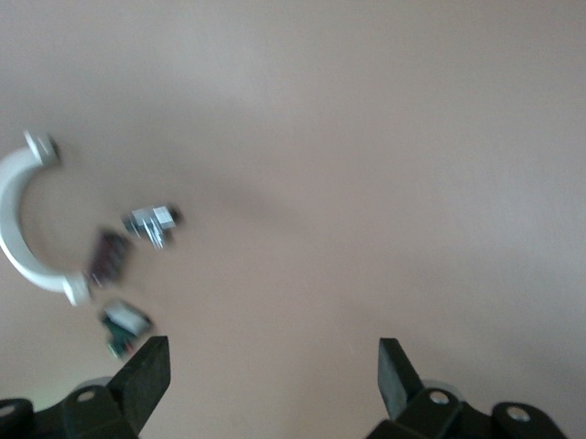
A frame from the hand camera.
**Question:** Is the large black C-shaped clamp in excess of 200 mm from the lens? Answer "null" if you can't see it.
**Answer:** null

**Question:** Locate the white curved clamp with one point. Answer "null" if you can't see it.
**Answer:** column 15, row 228

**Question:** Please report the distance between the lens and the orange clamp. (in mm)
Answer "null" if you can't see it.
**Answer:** null

